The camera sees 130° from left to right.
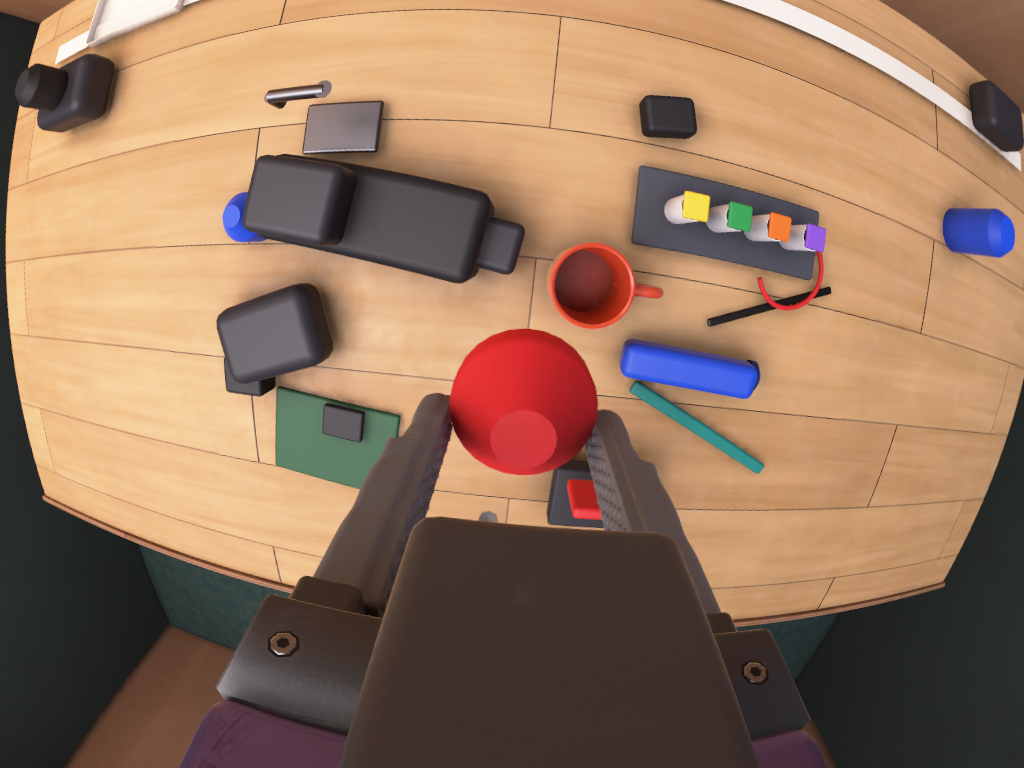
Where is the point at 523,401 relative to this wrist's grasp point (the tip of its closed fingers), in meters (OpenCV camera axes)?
(0.000, -0.009, -0.036)

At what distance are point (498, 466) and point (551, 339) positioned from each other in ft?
0.15

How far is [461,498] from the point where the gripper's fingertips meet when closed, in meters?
0.39

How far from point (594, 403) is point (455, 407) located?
0.05 metres

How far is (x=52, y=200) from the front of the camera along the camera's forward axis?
41.4 centimetres

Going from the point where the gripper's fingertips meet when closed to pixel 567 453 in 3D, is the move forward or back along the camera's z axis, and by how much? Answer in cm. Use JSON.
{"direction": "back", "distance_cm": 2.1}

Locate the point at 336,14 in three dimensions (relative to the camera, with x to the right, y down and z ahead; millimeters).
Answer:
(-202, -425, 368)

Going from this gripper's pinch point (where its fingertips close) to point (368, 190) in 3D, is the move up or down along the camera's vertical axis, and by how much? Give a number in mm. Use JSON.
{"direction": "up", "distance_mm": 182}

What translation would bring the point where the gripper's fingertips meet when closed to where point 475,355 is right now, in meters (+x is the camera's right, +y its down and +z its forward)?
(-0.015, -0.024, -0.021)

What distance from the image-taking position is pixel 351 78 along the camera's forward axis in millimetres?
394

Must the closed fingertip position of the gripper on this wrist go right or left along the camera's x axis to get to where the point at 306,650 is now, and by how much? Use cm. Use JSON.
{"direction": "left", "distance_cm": 3.1}

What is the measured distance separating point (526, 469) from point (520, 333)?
45 millimetres

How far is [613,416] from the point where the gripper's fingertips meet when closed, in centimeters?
3.5

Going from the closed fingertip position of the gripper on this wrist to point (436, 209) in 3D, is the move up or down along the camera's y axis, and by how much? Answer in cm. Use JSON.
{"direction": "up", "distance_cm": 16.2}

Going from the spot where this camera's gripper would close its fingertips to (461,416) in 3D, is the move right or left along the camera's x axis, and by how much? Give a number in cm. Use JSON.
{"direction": "left", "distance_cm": 2.0}

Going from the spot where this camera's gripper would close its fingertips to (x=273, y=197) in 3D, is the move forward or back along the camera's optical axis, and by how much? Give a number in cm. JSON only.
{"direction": "forward", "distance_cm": 14.9}

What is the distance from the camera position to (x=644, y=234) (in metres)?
0.43

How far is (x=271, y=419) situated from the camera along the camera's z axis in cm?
50.8

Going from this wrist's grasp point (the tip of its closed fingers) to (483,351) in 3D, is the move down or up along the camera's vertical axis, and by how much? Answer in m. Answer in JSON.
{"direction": "up", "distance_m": 0.025}

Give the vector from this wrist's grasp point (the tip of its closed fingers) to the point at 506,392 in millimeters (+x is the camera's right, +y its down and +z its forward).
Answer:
(-5, -12, -33)
